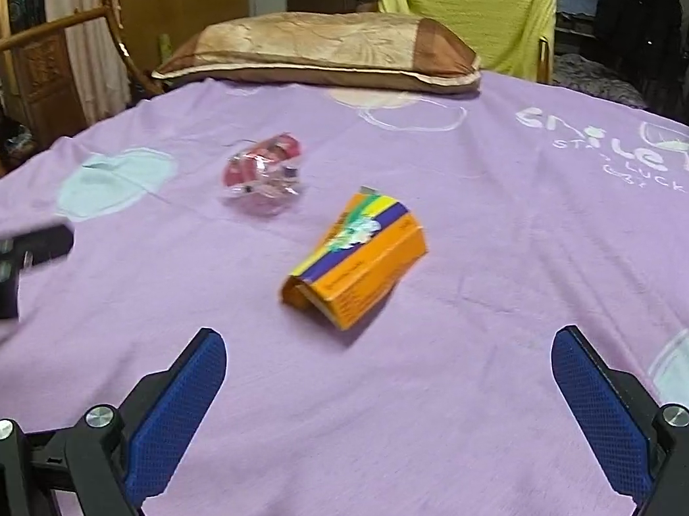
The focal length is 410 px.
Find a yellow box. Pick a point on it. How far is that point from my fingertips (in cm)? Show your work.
Where the fingertips would meet: pixel (394, 330), depth ≈ 12.9 cm
Yellow box: pixel (375, 240), depth ≈ 25.7 cm
Forward = object depth − fingertip depth = 25.7 − 12.9 = 12.8 cm
Right of the fingertips ≈ -1.1 cm
Down from the fingertips ≈ -2.3 cm
Total distance = √(forward² + right² + down²) = √(12.8² + (-1.1)² + (-2.3)²) = 13.1 cm
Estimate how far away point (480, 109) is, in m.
0.575
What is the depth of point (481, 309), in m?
0.248
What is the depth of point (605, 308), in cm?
24.1
